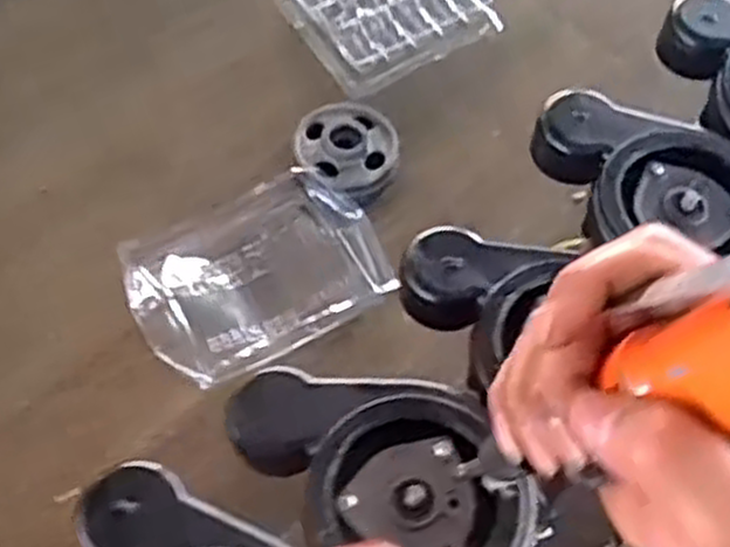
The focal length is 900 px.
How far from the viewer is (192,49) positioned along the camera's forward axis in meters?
0.922

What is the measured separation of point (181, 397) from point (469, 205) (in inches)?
11.94

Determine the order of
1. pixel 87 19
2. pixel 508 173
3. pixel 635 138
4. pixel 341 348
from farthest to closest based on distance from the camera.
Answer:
pixel 87 19
pixel 508 173
pixel 341 348
pixel 635 138

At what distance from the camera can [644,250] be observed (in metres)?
0.249

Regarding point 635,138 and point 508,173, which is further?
point 508,173

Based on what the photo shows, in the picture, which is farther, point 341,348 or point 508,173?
point 508,173

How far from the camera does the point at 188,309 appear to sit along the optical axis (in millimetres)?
685

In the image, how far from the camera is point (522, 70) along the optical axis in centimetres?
85.5

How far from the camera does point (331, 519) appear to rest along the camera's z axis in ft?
1.438

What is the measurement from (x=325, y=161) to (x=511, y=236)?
6.93 inches

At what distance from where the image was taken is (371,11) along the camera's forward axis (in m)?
0.867

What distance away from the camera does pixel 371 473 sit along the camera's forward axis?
1.510ft

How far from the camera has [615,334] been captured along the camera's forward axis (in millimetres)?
267

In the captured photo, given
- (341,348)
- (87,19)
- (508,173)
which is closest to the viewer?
(341,348)

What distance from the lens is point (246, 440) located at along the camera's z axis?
47.6cm

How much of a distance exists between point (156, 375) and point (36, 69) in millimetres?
380

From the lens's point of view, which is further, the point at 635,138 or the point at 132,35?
the point at 132,35

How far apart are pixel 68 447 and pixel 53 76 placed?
40.7cm

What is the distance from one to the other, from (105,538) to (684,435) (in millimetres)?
309

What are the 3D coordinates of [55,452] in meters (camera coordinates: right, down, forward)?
(-0.230, 0.134, 0.666)

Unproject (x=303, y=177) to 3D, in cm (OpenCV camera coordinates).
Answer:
(-5.0, -7.9, 75.3)

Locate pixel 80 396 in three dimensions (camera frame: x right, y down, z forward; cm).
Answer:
(-21.9, 9.6, 69.0)
